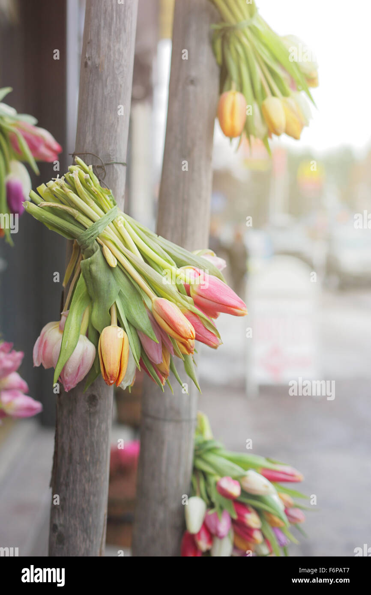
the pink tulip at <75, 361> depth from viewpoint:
0.709 meters
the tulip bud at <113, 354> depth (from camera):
0.696 meters
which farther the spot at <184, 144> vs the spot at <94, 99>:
the spot at <184, 144>
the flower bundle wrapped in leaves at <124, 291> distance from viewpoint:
0.723 meters
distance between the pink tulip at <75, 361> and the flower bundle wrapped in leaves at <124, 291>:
0.078 meters
